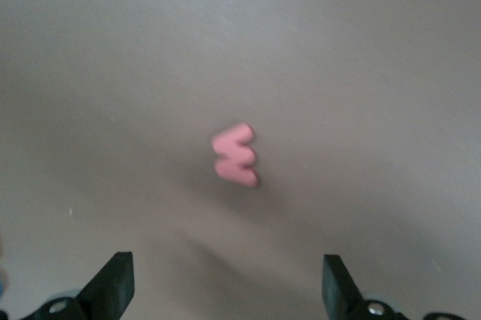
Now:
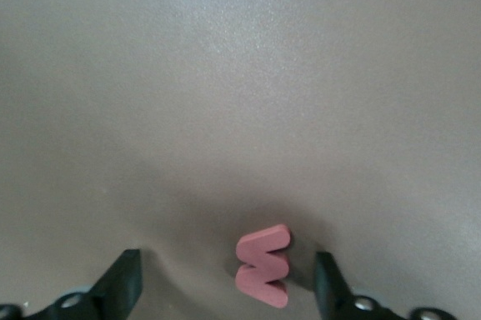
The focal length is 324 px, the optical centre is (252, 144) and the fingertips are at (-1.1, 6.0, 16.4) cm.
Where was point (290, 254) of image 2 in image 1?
[256, 147]
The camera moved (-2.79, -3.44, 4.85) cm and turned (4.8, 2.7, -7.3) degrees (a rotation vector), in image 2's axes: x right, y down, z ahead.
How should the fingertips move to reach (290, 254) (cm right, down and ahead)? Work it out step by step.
In image 1: (256, 147)
Lens distortion: small
With the camera's turn undone = (256, 147) rotated by (-4.8, -2.7, 7.3) degrees = (239, 174)
Shift in y = 174 − 254 = -80 px
Pixels from centre = 174 − 144 = 30 px
Depth = (focal length × move down − pixels from centre × move ahead) / shift = (324 × (-3.44) − 30 × 4.85) / (-80) = (-1114.56 − 145.5) / (-80) = -1260.06 / (-80) = 15.8 cm
Right of the camera = (x − centre x) × depth / focal length = (290 − 252) × 15.8 / 324 = 1.9 cm
Down from the camera = (y − centre y) × depth / focal length = (254 − 144) × 15.8 / 324 = 5.4 cm
Offset = (right, down, depth) − fingertips = (1.9, 5.4, 15.8) − (-1.1, 6.0, 16.4) = (3.0, -0.6, -0.6) cm
Between the fingers? maybe
